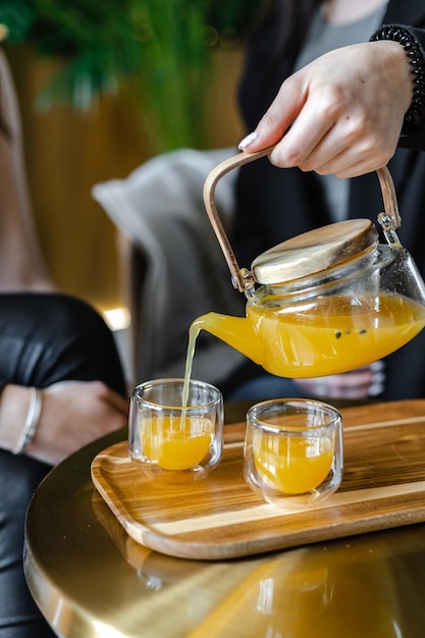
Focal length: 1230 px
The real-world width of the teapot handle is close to 11.6 cm.
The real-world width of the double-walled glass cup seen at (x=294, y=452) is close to 5.9 cm.
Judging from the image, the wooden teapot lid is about 7.9 cm long.
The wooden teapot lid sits 73.4 cm from the camera.
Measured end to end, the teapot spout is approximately 4.4 cm.
